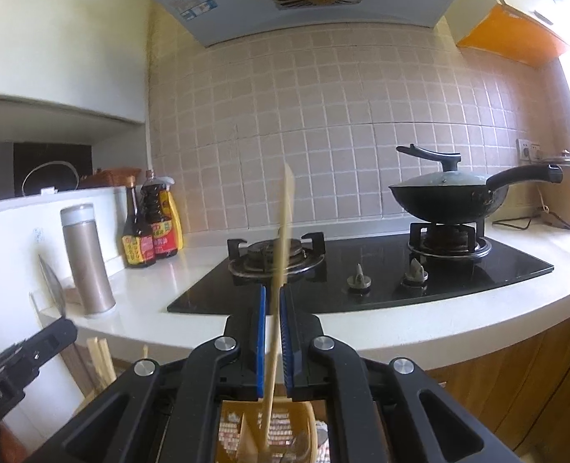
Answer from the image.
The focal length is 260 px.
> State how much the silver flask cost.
Can't tell from the photo.
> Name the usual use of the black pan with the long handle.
Frying or stir-frying food.
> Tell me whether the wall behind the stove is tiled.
Yes, it's tiled.
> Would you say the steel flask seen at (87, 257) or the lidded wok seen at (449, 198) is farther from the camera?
lidded wok
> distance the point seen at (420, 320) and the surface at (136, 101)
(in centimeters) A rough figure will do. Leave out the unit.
106
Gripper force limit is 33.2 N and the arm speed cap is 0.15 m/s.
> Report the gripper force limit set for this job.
The gripper force limit is 33.2 N.
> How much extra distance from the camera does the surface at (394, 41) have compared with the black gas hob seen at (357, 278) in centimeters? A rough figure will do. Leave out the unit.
29
